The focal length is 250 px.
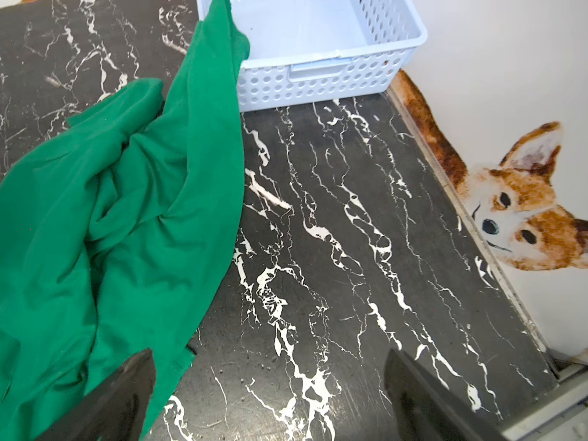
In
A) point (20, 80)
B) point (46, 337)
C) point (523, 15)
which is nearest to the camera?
point (46, 337)

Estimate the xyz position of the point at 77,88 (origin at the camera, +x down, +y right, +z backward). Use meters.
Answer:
(-0.171, -0.300, -0.316)

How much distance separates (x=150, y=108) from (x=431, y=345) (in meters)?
0.422

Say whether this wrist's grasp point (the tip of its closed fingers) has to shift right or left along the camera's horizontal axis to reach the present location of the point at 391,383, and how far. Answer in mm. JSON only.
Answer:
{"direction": "right", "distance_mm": 47}

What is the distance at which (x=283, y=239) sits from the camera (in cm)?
29.4

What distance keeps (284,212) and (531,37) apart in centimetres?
30.0

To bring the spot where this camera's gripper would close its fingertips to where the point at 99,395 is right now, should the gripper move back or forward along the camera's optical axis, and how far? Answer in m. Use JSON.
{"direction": "back", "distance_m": 0.031}

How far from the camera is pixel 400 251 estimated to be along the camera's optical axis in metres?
0.309

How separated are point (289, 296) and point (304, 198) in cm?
11.3

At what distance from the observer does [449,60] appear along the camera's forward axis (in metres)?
0.351

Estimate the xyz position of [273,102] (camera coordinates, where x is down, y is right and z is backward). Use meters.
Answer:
(-0.147, -0.029, -0.331)

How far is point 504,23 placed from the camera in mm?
291

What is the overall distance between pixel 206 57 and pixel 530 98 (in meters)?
0.344

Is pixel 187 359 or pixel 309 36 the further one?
pixel 309 36

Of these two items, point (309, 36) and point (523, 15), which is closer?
point (523, 15)

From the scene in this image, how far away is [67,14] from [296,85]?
1.235ft

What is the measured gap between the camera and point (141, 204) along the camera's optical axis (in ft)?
0.831

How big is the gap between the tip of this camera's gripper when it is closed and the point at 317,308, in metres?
0.189

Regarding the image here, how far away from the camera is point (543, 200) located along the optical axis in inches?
12.03

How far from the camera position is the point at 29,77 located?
0.310 metres

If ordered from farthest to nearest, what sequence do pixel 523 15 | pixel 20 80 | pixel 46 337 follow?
pixel 20 80 > pixel 523 15 > pixel 46 337

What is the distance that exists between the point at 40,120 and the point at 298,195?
0.351 meters

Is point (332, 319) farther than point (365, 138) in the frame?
No

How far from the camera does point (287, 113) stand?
0.347 m

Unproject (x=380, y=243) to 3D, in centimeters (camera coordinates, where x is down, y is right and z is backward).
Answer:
(2.6, 10.2, -30.8)

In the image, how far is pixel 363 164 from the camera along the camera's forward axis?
0.338 metres

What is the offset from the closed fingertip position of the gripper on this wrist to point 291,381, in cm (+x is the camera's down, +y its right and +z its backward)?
(10.1, 0.5, -15.7)
